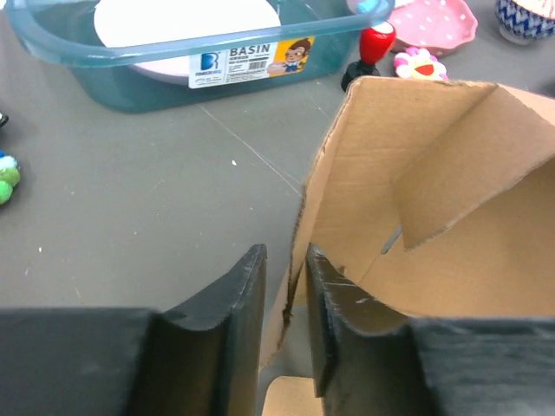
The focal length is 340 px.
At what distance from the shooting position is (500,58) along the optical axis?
18.80 inches

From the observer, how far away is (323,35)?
32.6 centimetres

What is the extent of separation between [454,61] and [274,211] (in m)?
0.354

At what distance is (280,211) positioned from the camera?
0.296m

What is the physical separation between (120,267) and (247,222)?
0.103m

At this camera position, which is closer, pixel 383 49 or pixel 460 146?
pixel 460 146

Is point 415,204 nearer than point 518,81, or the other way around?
point 415,204

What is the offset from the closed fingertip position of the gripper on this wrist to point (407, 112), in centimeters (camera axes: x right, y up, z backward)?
(4.8, 5.7, 1.6)

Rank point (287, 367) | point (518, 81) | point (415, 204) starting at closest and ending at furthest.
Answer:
point (415, 204), point (287, 367), point (518, 81)

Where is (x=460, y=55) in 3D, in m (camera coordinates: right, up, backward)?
(0.249, 0.212, -0.466)

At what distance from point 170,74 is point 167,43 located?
1.35 inches

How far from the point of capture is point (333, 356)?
0.073 m

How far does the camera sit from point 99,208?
27.4cm

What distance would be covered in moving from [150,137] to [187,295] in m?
0.159

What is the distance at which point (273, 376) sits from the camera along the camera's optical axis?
0.228m

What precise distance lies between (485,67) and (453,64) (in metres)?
0.047

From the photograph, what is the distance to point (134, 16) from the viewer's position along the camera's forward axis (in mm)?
375

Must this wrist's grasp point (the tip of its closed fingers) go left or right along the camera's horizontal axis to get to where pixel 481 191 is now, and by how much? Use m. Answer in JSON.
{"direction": "right", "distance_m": 0.074}

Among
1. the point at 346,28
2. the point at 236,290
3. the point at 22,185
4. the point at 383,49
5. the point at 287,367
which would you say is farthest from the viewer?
the point at 383,49

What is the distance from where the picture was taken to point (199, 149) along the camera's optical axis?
319 mm

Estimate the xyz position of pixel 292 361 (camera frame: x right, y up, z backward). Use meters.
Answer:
(0.007, -0.106, -0.234)

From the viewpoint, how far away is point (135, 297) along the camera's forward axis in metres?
0.242

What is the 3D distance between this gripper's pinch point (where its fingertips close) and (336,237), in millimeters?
54

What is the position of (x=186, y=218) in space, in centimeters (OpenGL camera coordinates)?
(-7.9, -0.8, -28.0)

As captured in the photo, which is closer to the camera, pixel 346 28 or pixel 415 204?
pixel 415 204

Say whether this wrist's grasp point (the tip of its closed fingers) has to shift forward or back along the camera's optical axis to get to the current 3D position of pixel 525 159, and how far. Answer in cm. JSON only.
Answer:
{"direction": "back", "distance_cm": 3.6}

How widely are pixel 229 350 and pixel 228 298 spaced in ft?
0.059
